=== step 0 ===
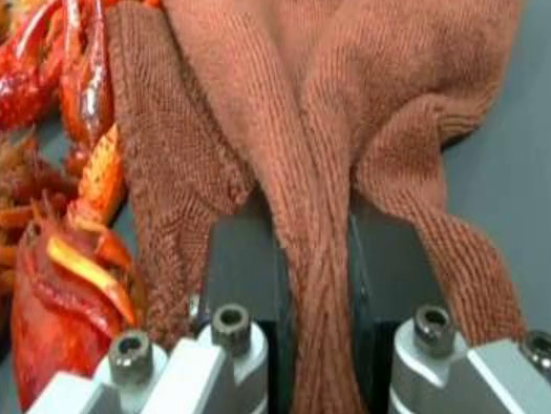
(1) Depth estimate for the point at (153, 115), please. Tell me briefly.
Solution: Somewhere near 151 mm.
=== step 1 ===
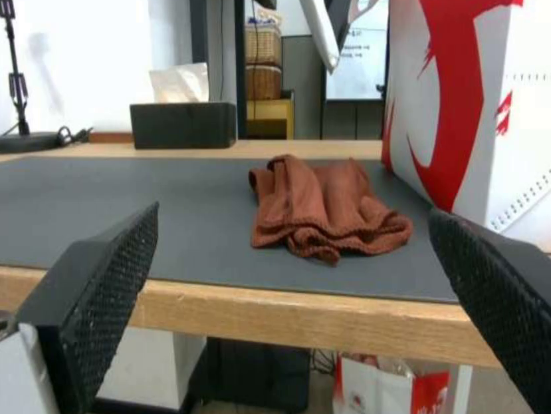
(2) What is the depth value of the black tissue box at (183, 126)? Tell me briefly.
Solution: Roughly 749 mm.
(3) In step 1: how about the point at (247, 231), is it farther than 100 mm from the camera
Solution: Yes
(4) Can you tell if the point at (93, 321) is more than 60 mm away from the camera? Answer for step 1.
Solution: Yes
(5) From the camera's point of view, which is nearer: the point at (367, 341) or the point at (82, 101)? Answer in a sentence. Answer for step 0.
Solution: The point at (367, 341) is nearer the lens.
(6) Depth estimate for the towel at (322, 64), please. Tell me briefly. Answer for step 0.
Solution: Maybe 138 mm.
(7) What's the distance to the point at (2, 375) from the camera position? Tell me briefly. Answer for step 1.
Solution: Roughly 59 mm from the viewpoint.
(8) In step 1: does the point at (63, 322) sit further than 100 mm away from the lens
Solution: No
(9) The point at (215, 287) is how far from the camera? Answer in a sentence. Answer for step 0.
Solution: I'd estimate 99 mm.
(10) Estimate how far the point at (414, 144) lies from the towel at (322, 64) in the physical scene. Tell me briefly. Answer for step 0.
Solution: Around 31 mm.
